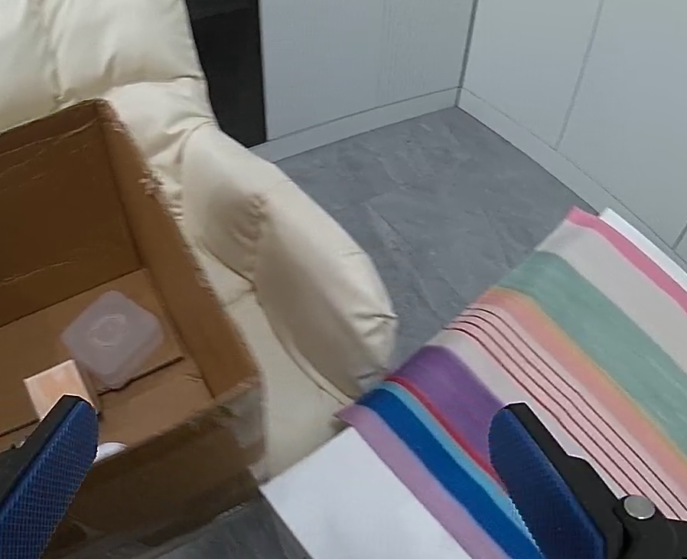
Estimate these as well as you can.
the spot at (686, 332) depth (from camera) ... 44 centimetres
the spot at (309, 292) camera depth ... 40 centimetres
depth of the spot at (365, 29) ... 115 centimetres
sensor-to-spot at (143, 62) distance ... 47 centimetres
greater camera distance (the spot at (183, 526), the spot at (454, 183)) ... the spot at (454, 183)
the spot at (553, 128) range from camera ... 128 centimetres
